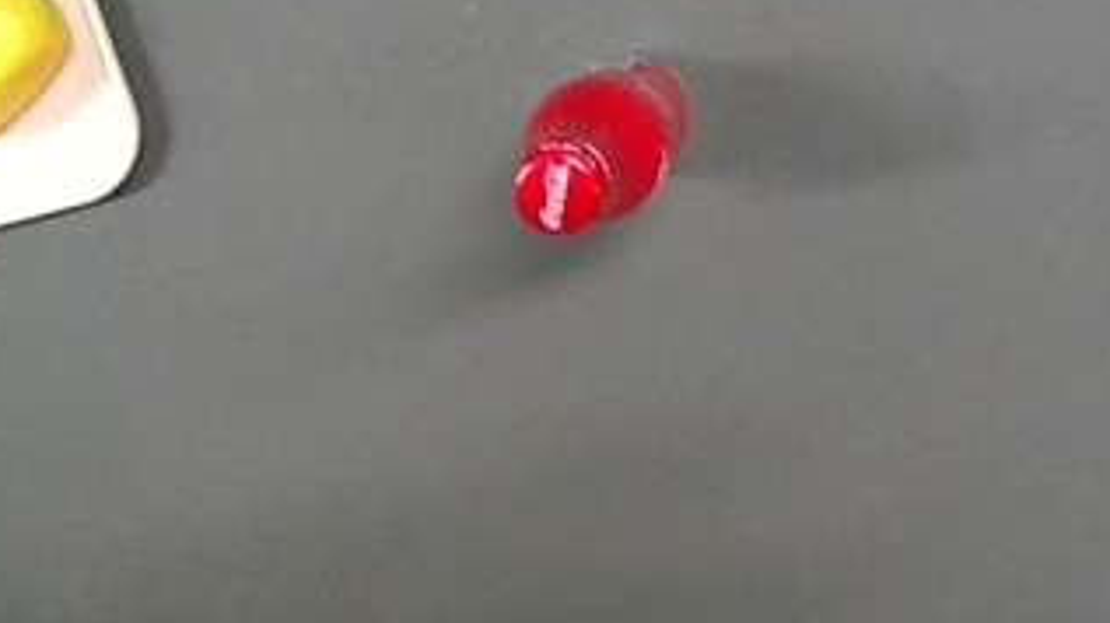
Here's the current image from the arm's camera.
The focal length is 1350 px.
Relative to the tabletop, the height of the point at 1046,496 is 0 mm.
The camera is 586 mm above the tabletop.
